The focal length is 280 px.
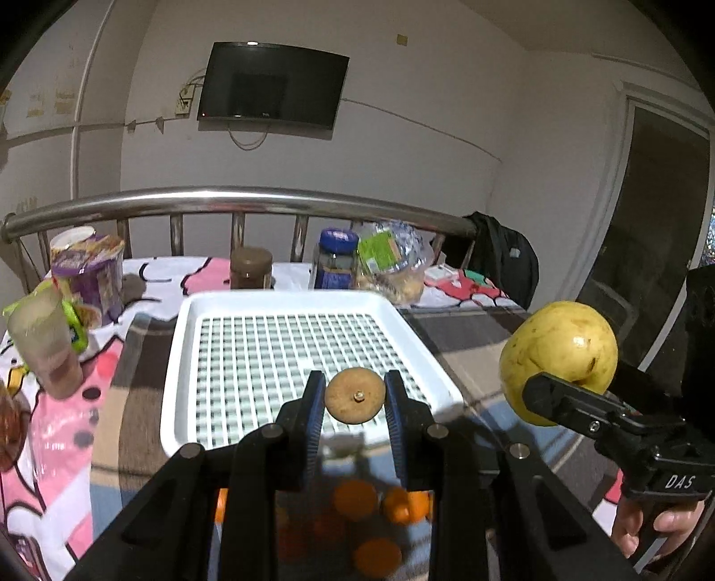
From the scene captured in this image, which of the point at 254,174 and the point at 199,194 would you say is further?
the point at 254,174

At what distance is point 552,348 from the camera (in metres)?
0.098

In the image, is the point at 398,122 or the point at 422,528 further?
the point at 398,122

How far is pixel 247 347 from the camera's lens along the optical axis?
1.057ft

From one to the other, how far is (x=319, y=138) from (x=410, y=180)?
26.88 inches

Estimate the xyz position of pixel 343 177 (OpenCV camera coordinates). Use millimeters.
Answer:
(-60, -798, 1546)

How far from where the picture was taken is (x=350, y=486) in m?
0.192

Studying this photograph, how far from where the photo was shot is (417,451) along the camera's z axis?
7.5 centimetres

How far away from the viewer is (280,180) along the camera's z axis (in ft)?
4.711

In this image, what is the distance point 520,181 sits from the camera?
169.0 centimetres

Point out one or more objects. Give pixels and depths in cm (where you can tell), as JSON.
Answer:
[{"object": "blue-lidded jar", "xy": [333, 259], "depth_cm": 42.3}, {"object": "purple tub", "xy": [87, 272]}, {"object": "white slotted tray", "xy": [187, 357], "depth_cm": 27.2}, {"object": "brown jar", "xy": [250, 267], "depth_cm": 40.4}, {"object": "plastic cup", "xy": [45, 352]}, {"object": "steel rail", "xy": [246, 201], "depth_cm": 50.7}]

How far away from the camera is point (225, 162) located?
1261 millimetres

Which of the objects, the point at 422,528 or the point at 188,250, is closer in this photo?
the point at 422,528

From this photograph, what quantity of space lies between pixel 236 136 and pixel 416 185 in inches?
47.49

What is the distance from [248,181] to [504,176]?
6.343ft

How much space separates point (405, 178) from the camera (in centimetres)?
167.3

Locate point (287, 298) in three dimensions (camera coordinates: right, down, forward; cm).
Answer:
(-9.8, -1.3, 39.8)

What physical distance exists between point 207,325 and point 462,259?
0.779 metres
